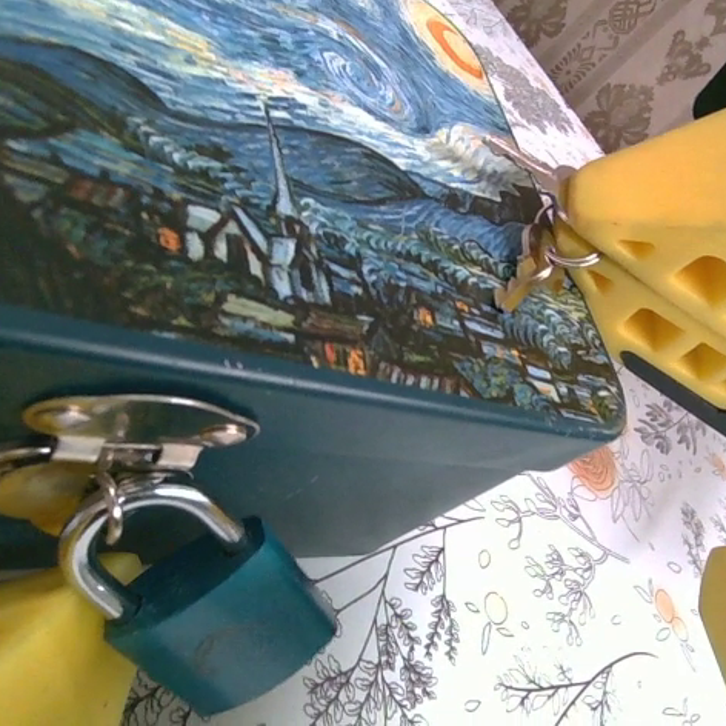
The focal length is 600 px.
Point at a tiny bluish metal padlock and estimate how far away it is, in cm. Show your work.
Position in the image: (225, 619)
Edge pixels: (119, 650), (262, 523)
Size in the image = sqrt((262 - 119)^2 + (650 - 523)^2) = 191 px
Physical size ≈ 2.3 cm
Depth = focal length * physical size / size in the image = 600 * 2.3 / 191 = 7.2 cm
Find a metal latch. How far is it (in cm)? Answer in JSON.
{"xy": [97, 440], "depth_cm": 6.2}
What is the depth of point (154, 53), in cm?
7.3
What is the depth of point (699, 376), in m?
0.13
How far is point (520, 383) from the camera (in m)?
0.09
